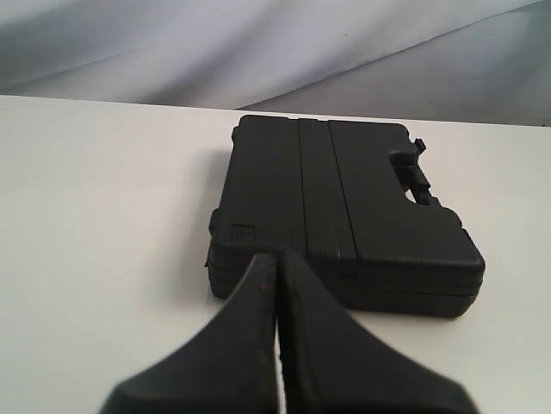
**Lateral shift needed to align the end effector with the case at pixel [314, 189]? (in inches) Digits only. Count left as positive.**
-1.4

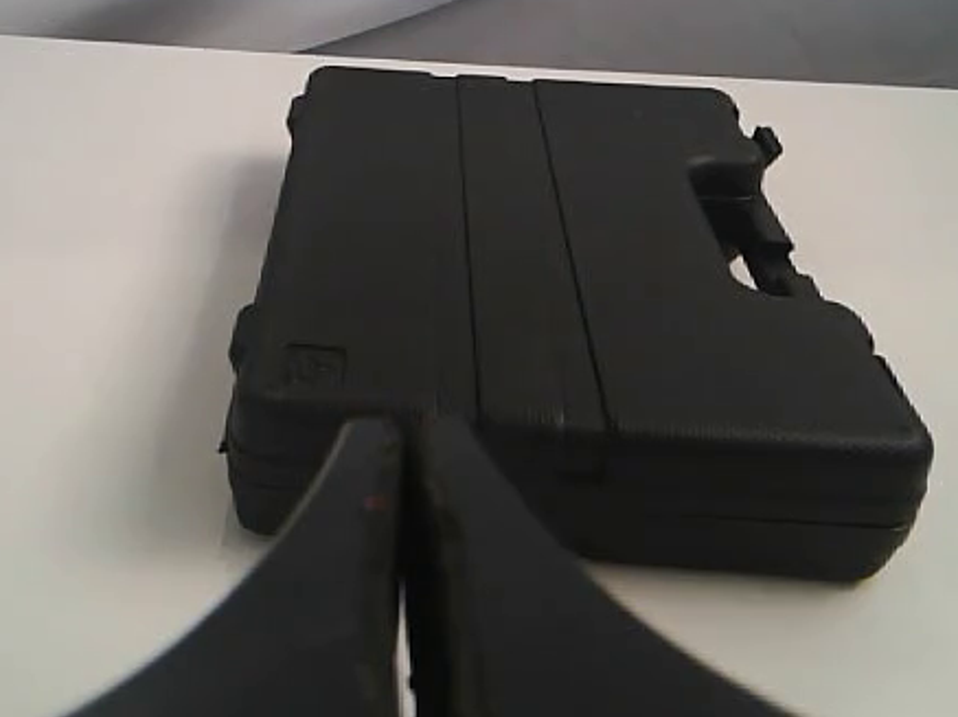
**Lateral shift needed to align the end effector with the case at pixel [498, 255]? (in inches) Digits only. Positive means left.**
-1.4

